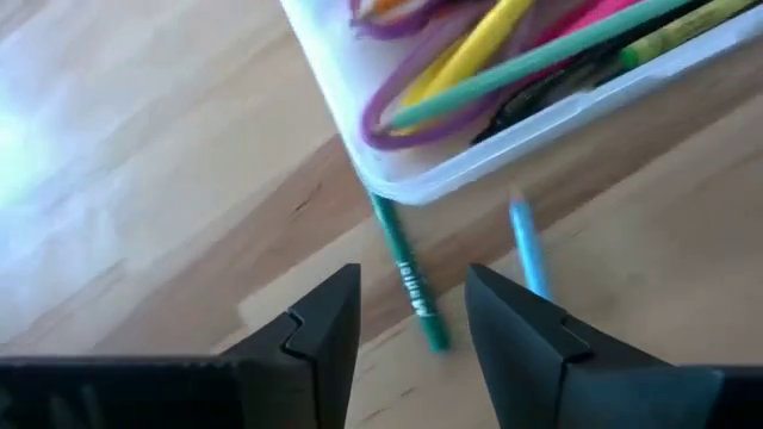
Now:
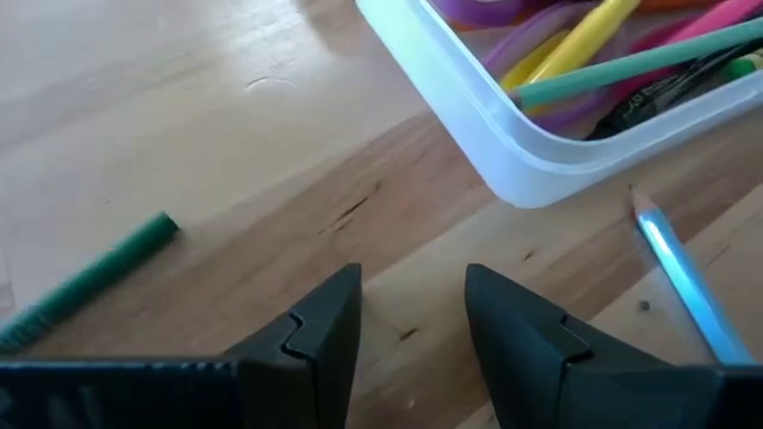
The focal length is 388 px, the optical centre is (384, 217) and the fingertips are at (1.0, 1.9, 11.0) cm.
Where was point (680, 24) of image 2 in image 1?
[580, 9]
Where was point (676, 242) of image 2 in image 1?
[531, 231]
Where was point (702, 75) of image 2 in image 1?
[598, 64]
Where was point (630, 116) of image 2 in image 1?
[515, 113]
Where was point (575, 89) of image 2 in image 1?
[457, 103]
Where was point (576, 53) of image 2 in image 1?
[465, 62]
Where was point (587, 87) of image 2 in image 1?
[470, 97]
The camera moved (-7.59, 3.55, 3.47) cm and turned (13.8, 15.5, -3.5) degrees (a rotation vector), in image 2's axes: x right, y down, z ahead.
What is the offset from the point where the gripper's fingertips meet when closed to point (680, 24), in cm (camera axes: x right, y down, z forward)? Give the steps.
In image 1: (580, 9)
Lens distortion: small
Without the rotation = (580, 9) rotated by (-13.8, -15.5, 3.5) degrees = (458, 137)
Disparity in x = 458 - 680 = -222 px
Pixels from centre = 458 - 384 = 74 px
Depth = (focal length × move right - pixels from centre × move ahead) / disparity = (388 × (-7.59) - 74 × 3.47) / (-222) = (-2944.92 - 256.78) / (-222) = -3201.7 / (-222) = 14.4 cm
Right of the camera ≈ 11.2 cm
Down from the camera ≈ -7.3 cm
Offset = (right, down, depth) - fingertips = (11.2, -7.3, 14.4) - (1.0, 1.9, 11.0) = (10.2, -9.2, 3.4) cm
Between the fingers? no
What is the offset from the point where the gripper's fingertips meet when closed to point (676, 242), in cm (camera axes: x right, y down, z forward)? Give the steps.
In image 1: (531, 231)
Lens distortion: small
Without the rotation = (531, 231) rotated by (-13.8, -15.5, 3.5) degrees = (419, 330)
Disparity in x = 419 - 676 = -257 px
Pixels from centre = 419 - 384 = 35 px
Depth = (focal length × move right - pixels from centre × move ahead) / disparity = (388 × (-7.59) - 35 × 3.47) / (-257) = (-2944.92 - 121.45) / (-257) = -3066.37 / (-257) = 11.9 cm
Right of the camera = (x - centre x) × depth / focal length = (676 - 384) × 11.9 / 388 = 9.0 cm
Down from the camera = (y - centre y) × depth / focal length = (242 - 217) × 11.9 / 388 = 0.8 cm
Offset = (right, down, depth) - fingertips = (9.0, 0.8, 11.9) - (1.0, 1.9, 11.0) = (8.0, -1.1, 0.9) cm
Between the fingers? no
